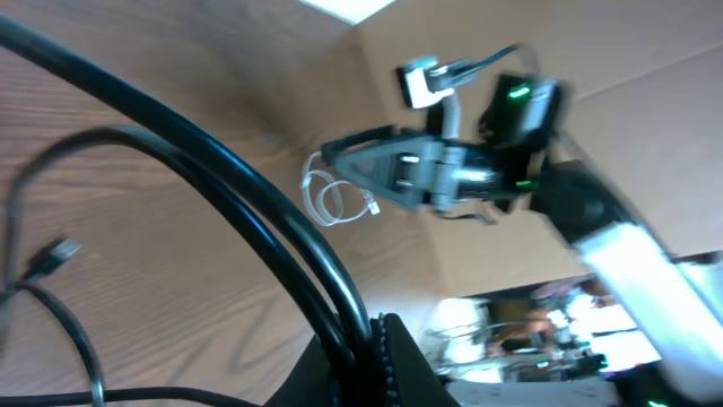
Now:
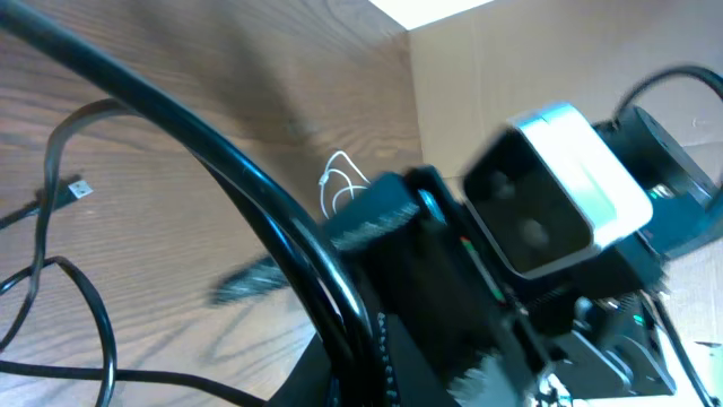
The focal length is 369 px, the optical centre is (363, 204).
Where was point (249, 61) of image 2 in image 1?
[210, 86]
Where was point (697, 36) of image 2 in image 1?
out of view
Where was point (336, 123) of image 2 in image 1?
[305, 127]
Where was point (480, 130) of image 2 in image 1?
hidden
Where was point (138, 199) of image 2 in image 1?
[136, 235]
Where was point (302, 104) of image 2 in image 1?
[269, 116]
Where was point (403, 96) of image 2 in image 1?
[365, 88]
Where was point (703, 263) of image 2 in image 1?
[675, 183]
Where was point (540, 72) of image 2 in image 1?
[489, 38]
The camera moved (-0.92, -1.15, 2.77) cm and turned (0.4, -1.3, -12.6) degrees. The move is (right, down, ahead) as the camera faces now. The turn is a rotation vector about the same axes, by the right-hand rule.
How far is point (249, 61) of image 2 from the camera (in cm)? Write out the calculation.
Same point in image 1: (210, 86)
Lens distortion: small
Without the rotation = (210, 86) rotated by (-0.4, 1.3, 12.6) degrees = (249, 61)
Disparity in x = 249 - 249 = 0 px, too small to triangulate
Depth by eye ≈ 48.6 cm
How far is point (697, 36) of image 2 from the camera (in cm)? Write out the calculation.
Same point in image 1: out of view, so can't triangulate
Depth by eye ≈ 72.0 cm
